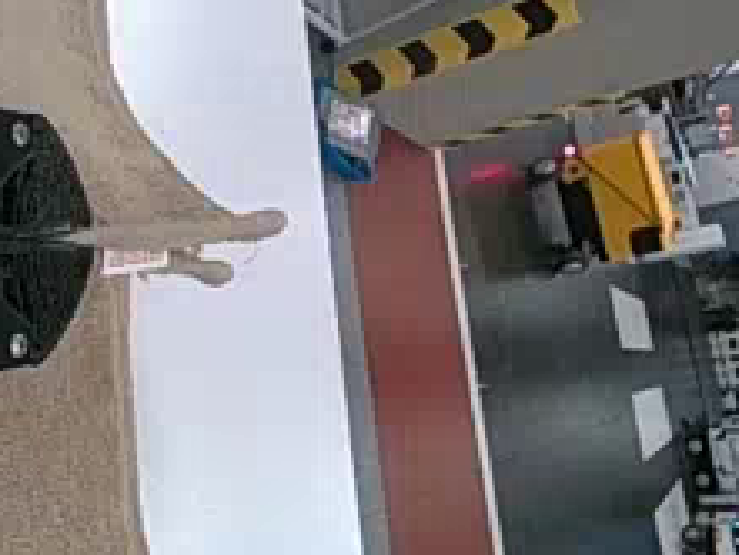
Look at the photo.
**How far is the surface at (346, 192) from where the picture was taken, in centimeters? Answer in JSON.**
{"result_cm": 251.6}

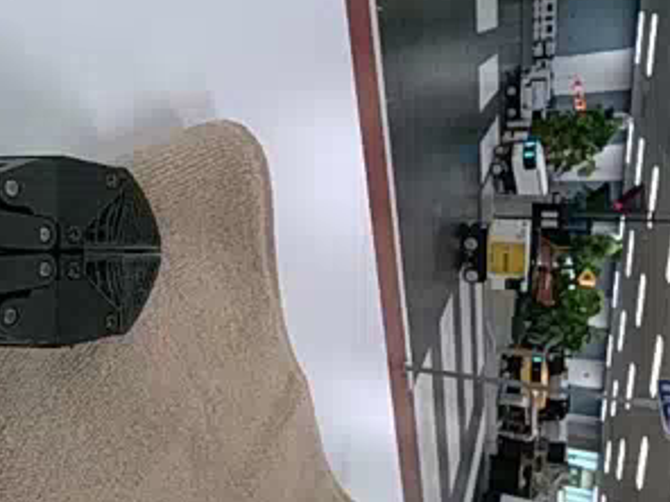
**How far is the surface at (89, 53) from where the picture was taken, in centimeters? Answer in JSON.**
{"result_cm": 20.1}

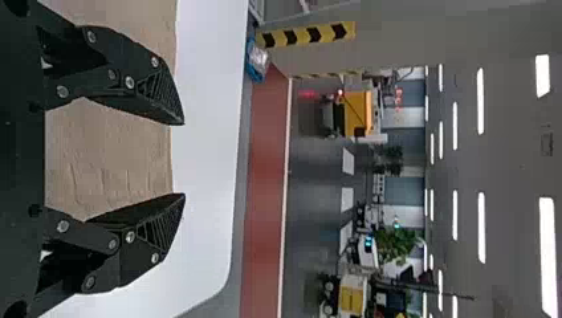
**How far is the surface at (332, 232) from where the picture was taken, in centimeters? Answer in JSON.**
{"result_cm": 562.6}

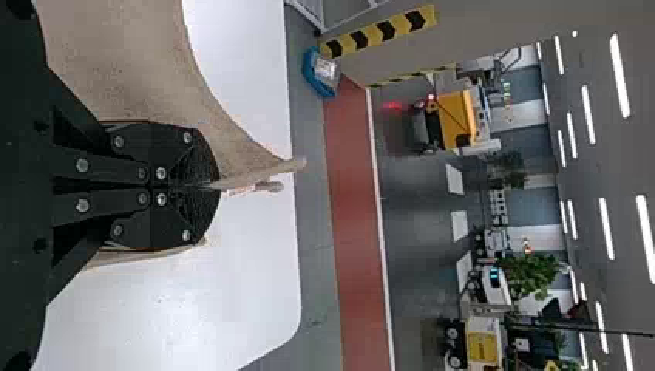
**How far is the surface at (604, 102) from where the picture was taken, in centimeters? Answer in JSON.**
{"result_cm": 593.9}

